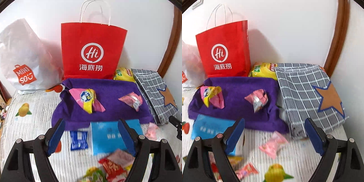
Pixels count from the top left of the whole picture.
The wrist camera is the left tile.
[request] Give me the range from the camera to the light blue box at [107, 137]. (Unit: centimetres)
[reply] ~18.4 cm
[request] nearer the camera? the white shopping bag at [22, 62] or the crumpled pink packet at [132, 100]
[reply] the white shopping bag
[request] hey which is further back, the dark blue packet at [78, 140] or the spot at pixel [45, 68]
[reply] the spot at pixel [45, 68]
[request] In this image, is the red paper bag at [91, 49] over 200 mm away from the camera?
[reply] yes
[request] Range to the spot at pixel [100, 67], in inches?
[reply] ~13.7 in
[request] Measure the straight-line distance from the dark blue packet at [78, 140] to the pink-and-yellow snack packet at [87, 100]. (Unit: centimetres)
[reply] ~12.1 cm
